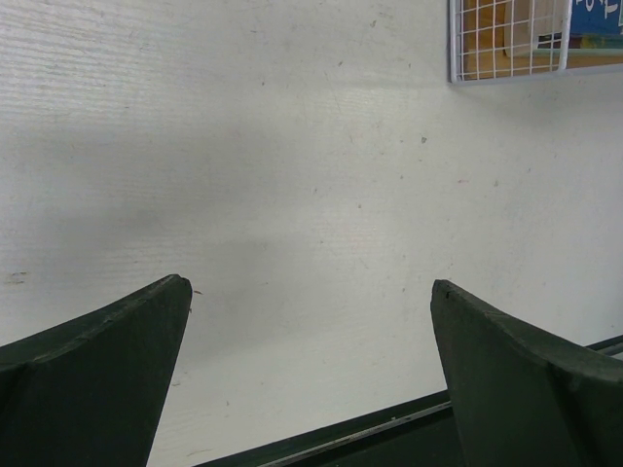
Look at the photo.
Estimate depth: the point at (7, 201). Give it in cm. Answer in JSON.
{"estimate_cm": 19.3}
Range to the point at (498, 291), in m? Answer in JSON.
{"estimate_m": 0.389}
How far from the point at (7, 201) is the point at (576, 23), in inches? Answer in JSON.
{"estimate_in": 13.2}
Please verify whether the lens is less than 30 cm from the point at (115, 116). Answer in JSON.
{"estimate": true}
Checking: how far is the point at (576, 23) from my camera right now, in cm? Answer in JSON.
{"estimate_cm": 26.1}
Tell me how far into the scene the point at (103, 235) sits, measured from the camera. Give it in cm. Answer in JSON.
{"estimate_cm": 21.6}
